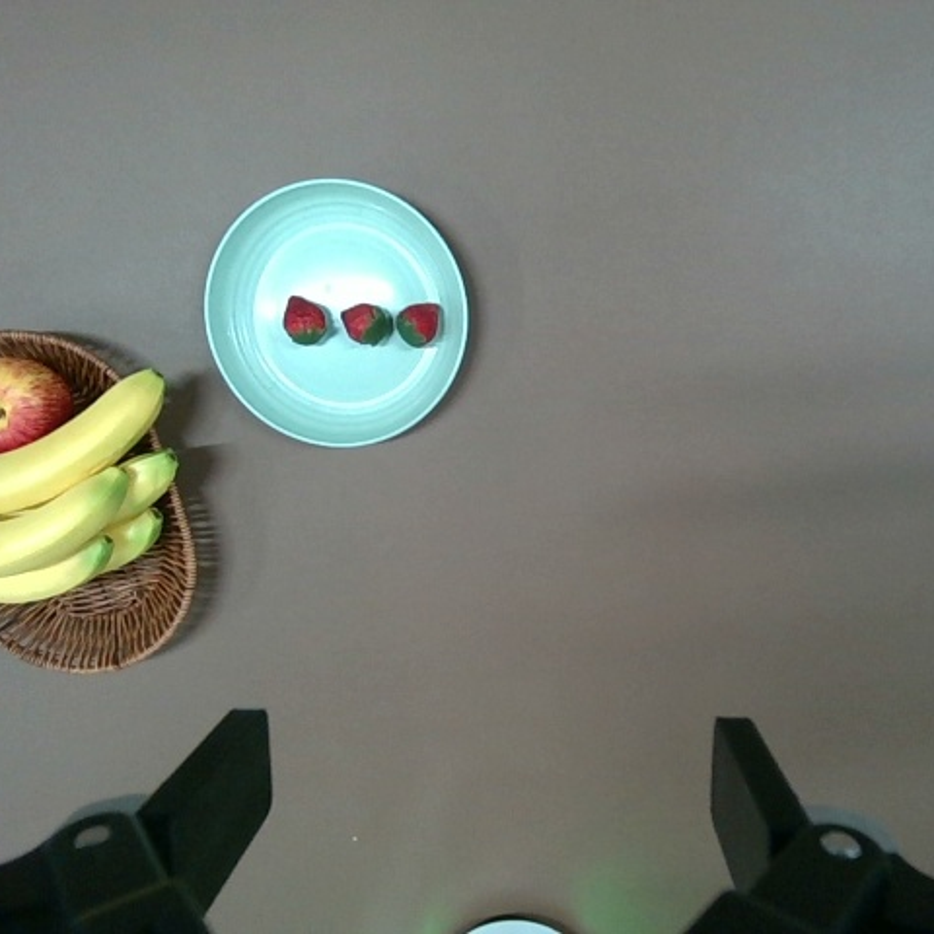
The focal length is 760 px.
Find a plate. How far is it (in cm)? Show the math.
Location: (335, 397)
Edge pixels: (336, 179), (336, 446)
Size in the image = 446 - 179 = 267 px
True size: about 19.9 cm
Depth = focal length * true size / size in the image = 760 * 19.9 / 267 = 56.6 cm
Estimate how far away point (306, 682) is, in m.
0.66
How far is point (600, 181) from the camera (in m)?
0.57
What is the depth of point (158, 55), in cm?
55.2
